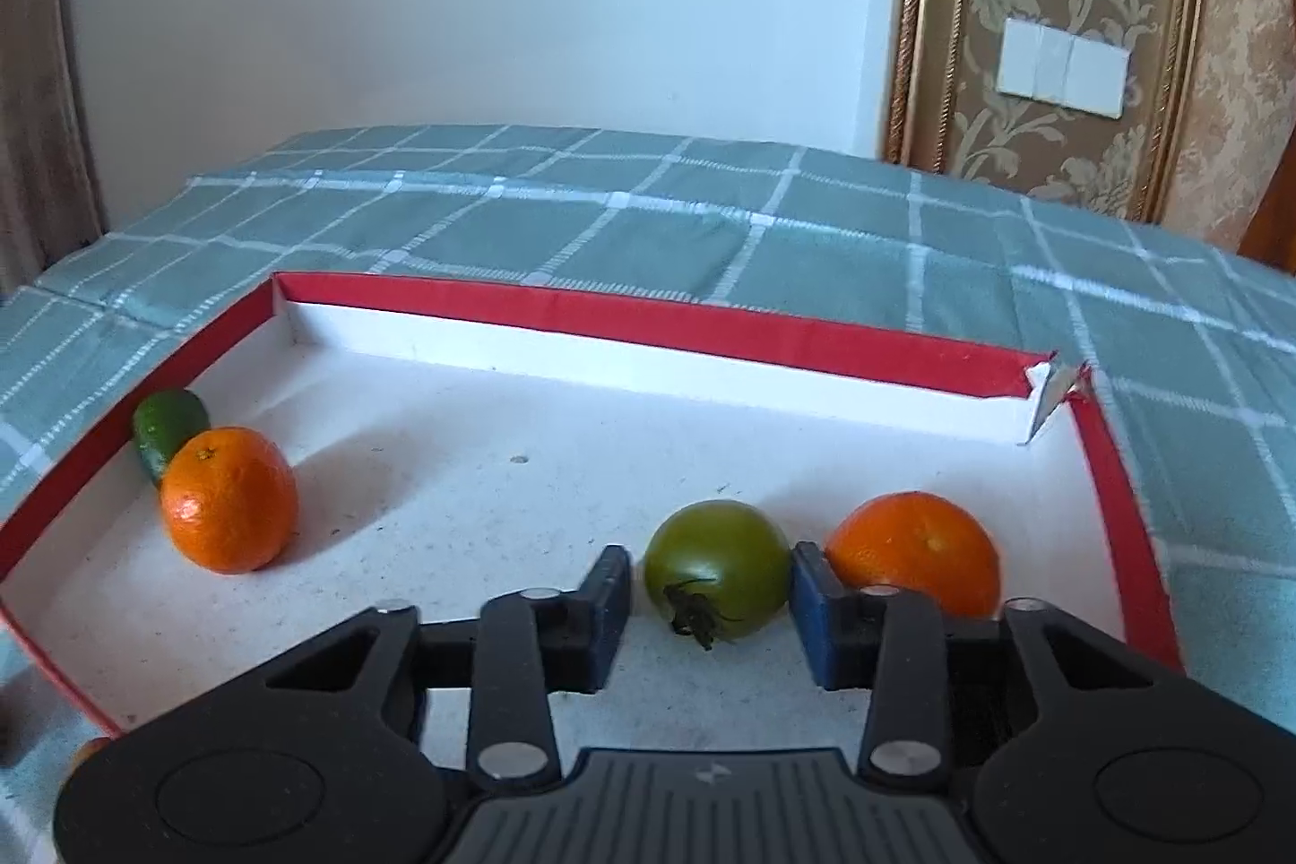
Q: From this photo, how wide is the round green tomato?
A: ~0.030 meters.
Q: How far is it from the shallow red cardboard box near (626, 325) over to the round orange mandarin near (913, 549)?
A: ~0.129 meters.
Q: Estimate depth: the shallow red cardboard box.
A: ~0.230 meters.
